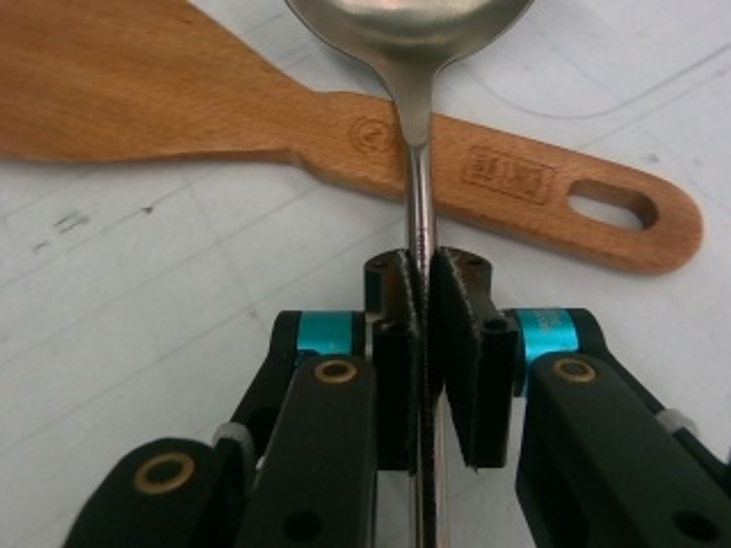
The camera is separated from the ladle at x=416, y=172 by 114 millimeters.
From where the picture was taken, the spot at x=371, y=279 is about 88 millimeters away.
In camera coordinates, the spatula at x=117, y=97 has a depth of 134 millimeters.
